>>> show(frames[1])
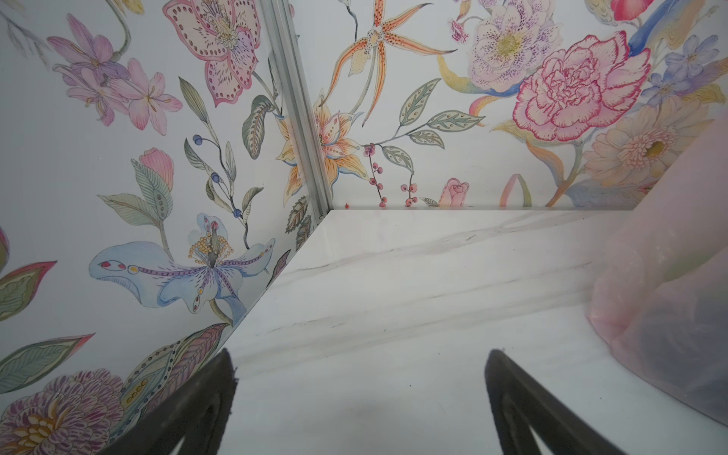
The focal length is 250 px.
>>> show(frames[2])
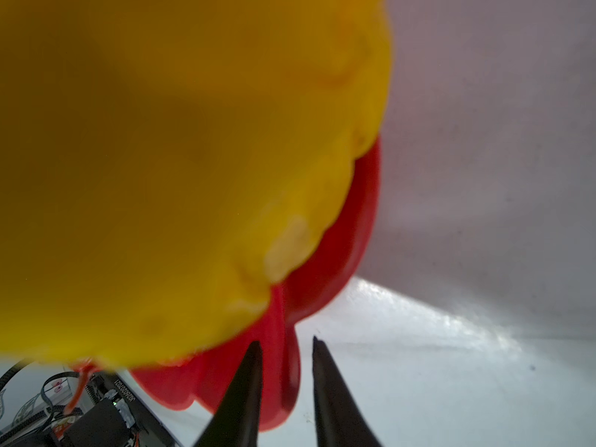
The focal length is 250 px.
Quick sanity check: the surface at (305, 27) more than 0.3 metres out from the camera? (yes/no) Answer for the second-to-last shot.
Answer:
Yes.
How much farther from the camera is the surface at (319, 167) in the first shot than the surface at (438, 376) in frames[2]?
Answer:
0.427 metres.
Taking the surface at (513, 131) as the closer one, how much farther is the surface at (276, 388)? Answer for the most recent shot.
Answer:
0.024 metres.
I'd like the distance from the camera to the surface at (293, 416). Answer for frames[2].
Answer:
0.170 metres.
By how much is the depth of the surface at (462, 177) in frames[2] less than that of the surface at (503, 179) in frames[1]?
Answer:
0.367 metres.
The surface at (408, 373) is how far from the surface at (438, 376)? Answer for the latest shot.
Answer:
0.012 metres.
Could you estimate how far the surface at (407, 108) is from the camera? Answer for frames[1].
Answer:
0.449 metres.
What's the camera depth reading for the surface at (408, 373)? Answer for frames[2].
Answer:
0.119 metres.
